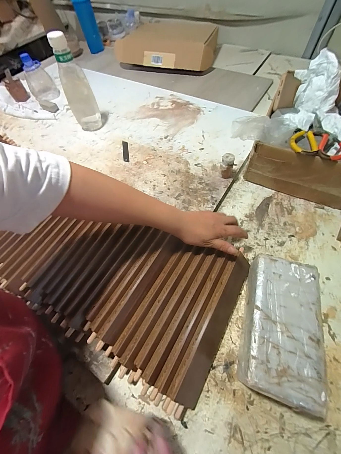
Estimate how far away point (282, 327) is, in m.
0.281
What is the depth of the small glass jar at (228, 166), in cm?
48.1
